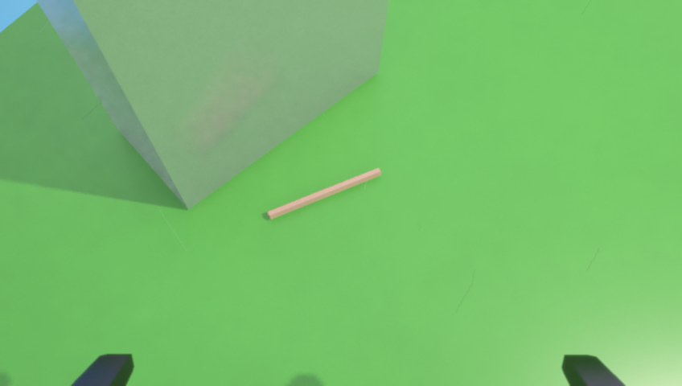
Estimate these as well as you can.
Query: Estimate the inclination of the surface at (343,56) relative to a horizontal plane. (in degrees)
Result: 90°
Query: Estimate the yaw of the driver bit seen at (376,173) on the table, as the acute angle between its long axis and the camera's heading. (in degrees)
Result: 61°
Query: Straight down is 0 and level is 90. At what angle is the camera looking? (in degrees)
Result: 28°
